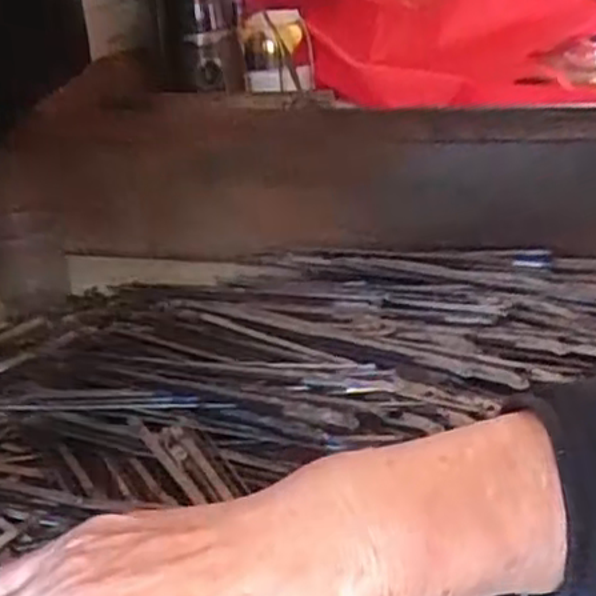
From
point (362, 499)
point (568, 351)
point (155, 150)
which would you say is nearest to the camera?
point (362, 499)

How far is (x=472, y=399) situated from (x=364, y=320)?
9.6 cm

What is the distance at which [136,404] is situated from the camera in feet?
1.28

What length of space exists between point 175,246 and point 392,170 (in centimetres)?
18.3

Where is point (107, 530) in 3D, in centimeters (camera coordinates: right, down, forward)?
(-5.7, 6.9, 24.9)

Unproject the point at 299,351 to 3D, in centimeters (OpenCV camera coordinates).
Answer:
(0.1, 2.8, 44.2)

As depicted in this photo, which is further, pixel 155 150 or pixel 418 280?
pixel 155 150

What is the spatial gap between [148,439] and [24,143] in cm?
37.0

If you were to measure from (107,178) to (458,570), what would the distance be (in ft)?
1.57

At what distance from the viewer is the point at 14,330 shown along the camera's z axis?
1.747 ft

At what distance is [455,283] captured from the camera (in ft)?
1.70

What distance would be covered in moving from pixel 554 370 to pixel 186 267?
314 mm

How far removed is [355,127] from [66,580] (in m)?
0.41

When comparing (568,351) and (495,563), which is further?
(568,351)

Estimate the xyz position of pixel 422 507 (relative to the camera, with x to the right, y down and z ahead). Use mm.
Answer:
(36, 61, 248)

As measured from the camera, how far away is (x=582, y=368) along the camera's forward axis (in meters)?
0.42

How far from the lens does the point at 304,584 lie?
0.23m

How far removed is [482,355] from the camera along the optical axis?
0.43m

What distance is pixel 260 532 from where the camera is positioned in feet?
0.79

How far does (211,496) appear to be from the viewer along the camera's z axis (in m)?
0.35

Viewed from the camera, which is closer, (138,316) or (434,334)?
(434,334)

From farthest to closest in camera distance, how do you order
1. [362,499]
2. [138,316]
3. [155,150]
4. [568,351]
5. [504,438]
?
[155,150], [138,316], [568,351], [504,438], [362,499]

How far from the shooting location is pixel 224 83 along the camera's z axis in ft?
2.25
